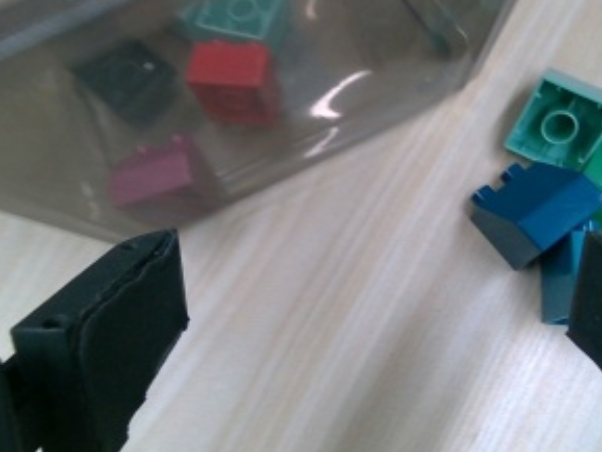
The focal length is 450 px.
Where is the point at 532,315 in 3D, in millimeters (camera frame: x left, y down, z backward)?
(-92, 35, -171)

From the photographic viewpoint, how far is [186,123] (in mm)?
137

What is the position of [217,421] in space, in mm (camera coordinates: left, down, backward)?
(32, 77, -179)

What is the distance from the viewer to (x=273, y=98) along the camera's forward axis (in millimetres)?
151

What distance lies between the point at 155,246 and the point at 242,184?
4.64 inches

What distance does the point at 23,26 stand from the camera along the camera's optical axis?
0.262ft

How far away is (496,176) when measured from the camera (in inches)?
7.52

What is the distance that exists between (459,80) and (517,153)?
4.5cm

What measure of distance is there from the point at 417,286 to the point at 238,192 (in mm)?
89

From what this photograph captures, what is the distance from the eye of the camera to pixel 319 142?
208 mm

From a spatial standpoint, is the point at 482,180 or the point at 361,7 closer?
the point at 361,7

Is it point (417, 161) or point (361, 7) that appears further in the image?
point (417, 161)

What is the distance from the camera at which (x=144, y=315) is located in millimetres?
83

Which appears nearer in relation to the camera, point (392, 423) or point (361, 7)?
point (361, 7)

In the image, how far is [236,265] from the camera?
198 millimetres

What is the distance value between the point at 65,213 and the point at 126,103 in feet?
0.189

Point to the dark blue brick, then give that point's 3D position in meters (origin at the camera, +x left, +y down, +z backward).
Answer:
[534, 209], at (-0.083, -0.006, -0.153)

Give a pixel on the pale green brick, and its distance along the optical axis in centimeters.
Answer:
[563,121], 17.8 centimeters

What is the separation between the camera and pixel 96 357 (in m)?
0.068
